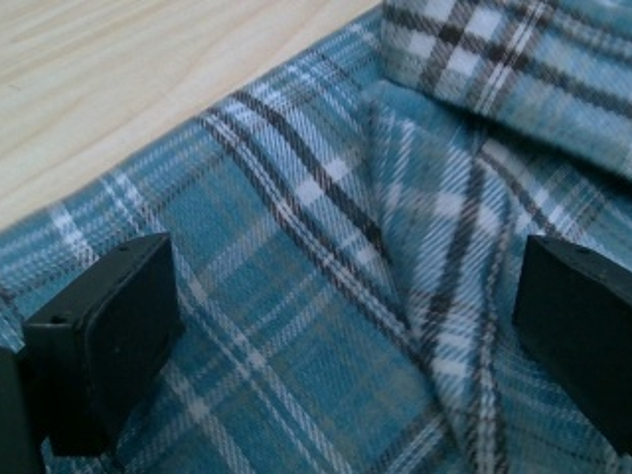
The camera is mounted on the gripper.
### How far does the spot at [89, 228] lie from the point of view of this shot in centimetres? Answer in a sentence.
Its depth is about 11.6 centimeters.

### Find the distance between the spot at [143, 330] and the camera. (in centimetres) Answer in a sentence.
It's 7.7 centimeters away.

### Compute the depth of the spot at [295, 24] in camera coordinates. (in centimetres) Tell me briefly.
About 16.7 centimeters from the camera.

### Please estimate how far the spot at [153, 354] lies from the spot at [232, 285]. (in centimetres) Tell me briefly.
Straight line: 3.1 centimeters.

### Work out how far the spot at [232, 285] is from the camera's viewpoint. (in centimetres) Tell me briefly.
10.8 centimeters from the camera.

